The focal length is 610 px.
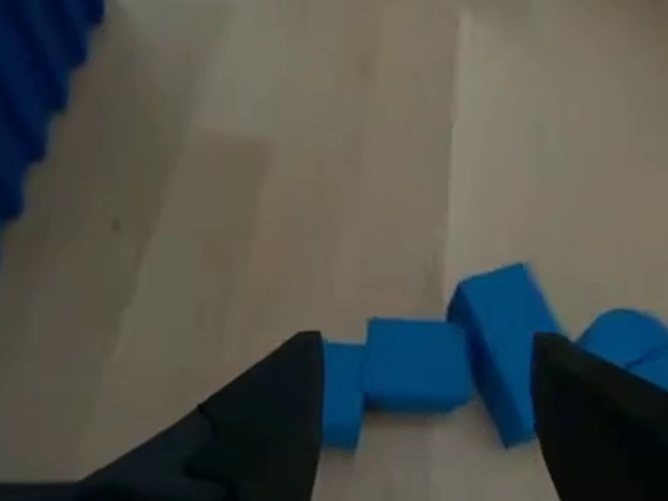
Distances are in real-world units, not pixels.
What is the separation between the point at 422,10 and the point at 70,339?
25.3cm

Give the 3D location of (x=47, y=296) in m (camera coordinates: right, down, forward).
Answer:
(-0.116, 0.019, 0.256)

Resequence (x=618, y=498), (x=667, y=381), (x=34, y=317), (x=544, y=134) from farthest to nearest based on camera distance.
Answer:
(x=544, y=134) > (x=34, y=317) > (x=667, y=381) > (x=618, y=498)

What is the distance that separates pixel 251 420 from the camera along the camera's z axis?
0.071m

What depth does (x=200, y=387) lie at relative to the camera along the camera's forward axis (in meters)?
0.237

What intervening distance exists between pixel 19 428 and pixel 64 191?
4.17 inches

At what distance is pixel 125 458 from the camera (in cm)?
6.3

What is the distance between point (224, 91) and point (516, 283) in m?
0.178

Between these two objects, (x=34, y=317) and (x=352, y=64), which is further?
(x=352, y=64)

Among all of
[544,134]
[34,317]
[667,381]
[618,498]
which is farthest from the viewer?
[544,134]

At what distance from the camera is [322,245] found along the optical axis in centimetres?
26.9

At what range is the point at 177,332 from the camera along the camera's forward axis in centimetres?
24.8

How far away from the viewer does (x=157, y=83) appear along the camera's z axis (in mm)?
316

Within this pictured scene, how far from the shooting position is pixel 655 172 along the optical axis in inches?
11.48

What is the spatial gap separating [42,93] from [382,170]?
6.33 inches

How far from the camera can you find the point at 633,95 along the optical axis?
317 millimetres

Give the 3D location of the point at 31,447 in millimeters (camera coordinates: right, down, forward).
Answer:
(-109, 71, 226)

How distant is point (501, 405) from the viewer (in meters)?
0.215

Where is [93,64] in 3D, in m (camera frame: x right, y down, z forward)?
(-0.123, -0.095, 0.322)

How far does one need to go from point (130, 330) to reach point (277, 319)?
0.191 feet

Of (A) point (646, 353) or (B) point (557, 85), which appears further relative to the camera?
(B) point (557, 85)

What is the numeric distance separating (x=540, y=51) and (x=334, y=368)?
225mm

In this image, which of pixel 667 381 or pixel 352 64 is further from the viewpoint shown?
pixel 352 64
